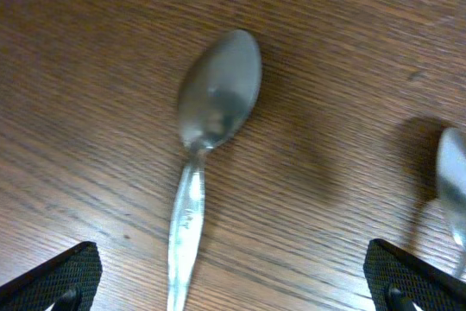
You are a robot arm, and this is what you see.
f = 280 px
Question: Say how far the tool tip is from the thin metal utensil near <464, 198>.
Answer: 8.3cm.

